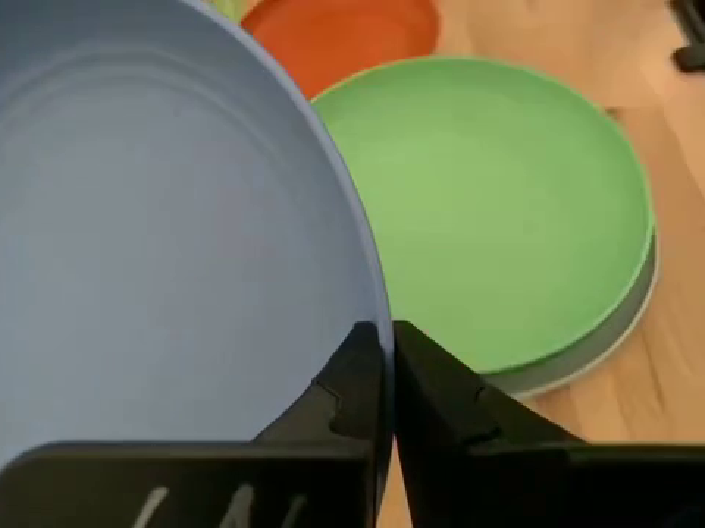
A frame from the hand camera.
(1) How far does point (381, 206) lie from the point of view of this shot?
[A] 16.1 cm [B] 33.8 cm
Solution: [B] 33.8 cm
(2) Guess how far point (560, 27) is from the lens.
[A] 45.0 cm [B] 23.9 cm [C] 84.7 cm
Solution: [A] 45.0 cm
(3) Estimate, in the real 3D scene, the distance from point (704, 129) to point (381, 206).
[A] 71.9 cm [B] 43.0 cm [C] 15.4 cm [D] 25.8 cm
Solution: [D] 25.8 cm
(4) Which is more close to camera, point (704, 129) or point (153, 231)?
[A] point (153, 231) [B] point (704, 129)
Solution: [A] point (153, 231)
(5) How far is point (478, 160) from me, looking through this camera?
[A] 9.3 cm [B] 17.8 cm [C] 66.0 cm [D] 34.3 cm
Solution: [D] 34.3 cm
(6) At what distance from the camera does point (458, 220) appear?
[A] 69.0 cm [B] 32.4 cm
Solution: [B] 32.4 cm
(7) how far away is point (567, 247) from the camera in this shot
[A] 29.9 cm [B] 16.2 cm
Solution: [A] 29.9 cm
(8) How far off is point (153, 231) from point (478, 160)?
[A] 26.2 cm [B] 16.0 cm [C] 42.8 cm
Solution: [A] 26.2 cm
